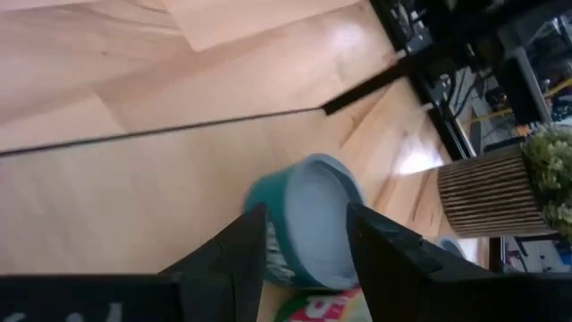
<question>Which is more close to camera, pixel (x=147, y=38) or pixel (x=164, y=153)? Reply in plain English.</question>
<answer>Pixel (x=164, y=153), by the look of it.</answer>
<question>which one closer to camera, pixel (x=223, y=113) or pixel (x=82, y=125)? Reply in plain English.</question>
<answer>Closer: pixel (x=82, y=125)</answer>
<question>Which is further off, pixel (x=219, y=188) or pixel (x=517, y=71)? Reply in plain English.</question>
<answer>It would be pixel (x=517, y=71).</answer>
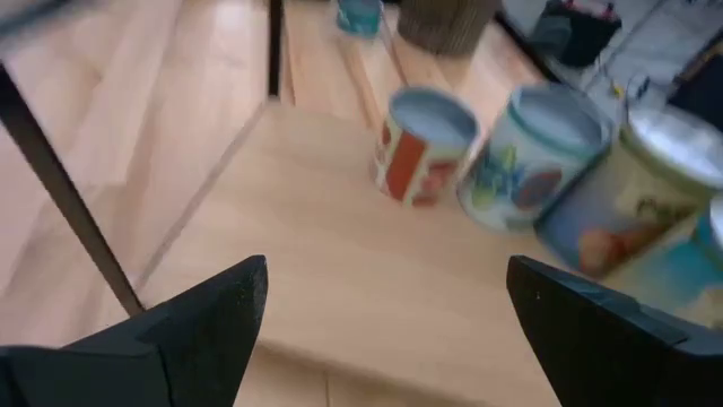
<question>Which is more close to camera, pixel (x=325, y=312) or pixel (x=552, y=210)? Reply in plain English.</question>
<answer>Pixel (x=325, y=312), by the look of it.</answer>
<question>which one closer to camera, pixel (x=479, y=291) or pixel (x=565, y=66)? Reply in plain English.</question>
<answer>Closer: pixel (x=479, y=291)</answer>
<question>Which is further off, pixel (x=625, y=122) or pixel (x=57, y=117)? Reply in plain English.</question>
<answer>It would be pixel (x=57, y=117).</answer>
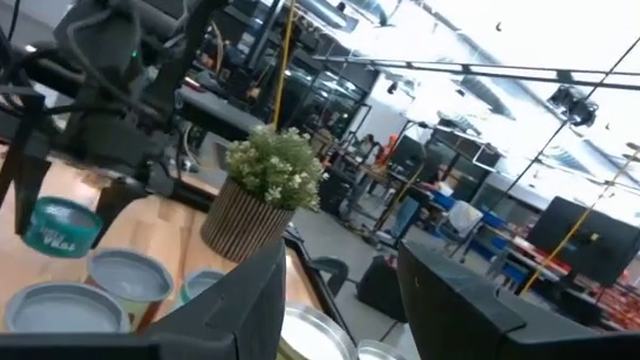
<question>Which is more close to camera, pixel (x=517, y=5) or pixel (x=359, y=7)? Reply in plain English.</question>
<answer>Pixel (x=517, y=5), by the look of it.</answer>
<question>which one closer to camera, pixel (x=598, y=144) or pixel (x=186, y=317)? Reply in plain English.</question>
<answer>Closer: pixel (x=186, y=317)</answer>
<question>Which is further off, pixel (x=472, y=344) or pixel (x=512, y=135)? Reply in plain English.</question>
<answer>It would be pixel (x=512, y=135).</answer>
